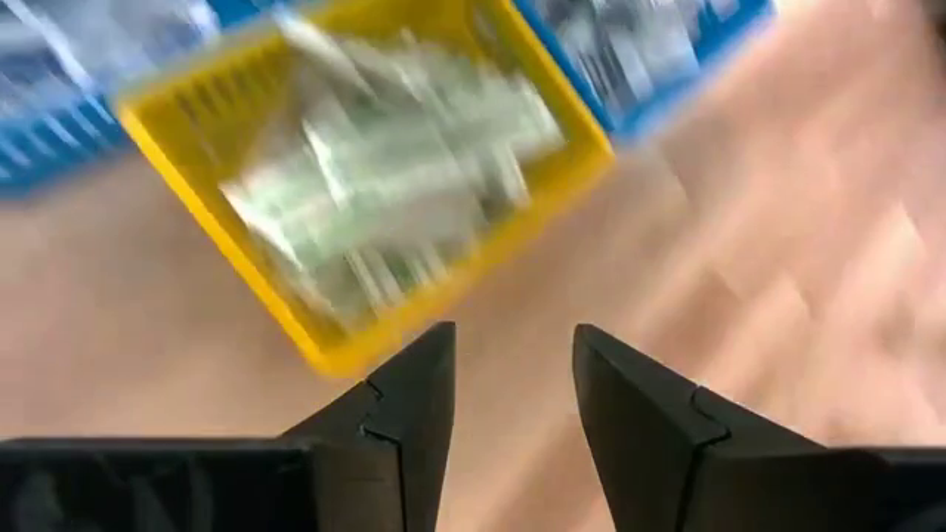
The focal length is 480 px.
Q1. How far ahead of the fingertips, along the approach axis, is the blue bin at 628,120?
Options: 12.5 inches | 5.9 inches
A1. 5.9 inches

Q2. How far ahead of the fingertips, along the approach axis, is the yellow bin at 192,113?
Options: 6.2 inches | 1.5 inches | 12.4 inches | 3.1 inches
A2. 3.1 inches

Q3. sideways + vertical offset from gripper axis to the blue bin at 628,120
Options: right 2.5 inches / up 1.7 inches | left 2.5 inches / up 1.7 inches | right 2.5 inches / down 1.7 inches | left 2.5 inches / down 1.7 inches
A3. right 2.5 inches / up 1.7 inches

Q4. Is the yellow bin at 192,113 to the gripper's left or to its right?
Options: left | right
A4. left

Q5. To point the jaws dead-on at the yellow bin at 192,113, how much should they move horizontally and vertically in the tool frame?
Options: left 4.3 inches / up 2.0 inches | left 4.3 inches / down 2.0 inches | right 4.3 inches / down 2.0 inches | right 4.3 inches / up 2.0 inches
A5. left 4.3 inches / up 2.0 inches

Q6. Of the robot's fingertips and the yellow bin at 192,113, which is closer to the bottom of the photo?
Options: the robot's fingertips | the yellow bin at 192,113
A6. the robot's fingertips

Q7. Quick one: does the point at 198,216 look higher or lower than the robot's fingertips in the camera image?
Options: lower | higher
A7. higher

